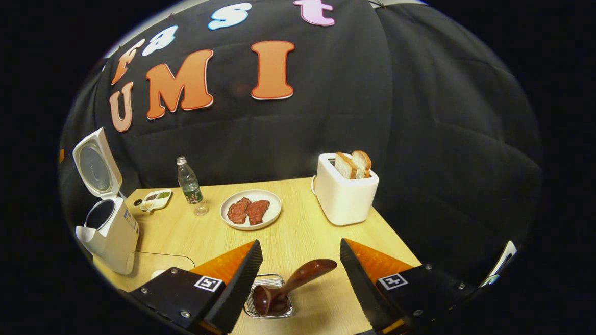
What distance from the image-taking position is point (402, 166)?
64.6 cm

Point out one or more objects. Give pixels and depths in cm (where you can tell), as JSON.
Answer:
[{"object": "spoon", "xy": [289, 285]}, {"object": "holder", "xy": [268, 282], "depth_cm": 26.0}, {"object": "table", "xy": [297, 228], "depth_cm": 42.9}]

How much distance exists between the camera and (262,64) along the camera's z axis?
19.80 inches

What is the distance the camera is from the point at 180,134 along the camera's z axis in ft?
1.835

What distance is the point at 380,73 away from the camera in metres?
0.572

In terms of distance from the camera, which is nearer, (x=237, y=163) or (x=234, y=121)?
(x=234, y=121)

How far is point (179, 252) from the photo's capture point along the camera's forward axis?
0.310 m

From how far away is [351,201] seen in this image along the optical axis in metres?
0.382

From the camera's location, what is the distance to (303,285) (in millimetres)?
253

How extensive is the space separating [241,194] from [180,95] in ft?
1.748

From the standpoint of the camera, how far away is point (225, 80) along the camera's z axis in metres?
0.507

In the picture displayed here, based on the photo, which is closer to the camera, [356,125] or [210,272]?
[210,272]

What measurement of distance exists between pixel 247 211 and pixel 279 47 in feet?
2.297

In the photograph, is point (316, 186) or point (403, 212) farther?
point (403, 212)

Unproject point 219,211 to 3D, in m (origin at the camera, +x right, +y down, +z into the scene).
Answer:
(-0.272, 0.172, 0.499)

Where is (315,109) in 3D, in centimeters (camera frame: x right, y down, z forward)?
(7.1, -26.6, 62.1)

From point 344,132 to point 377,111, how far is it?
0.679ft

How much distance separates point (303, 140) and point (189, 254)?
24.54 inches
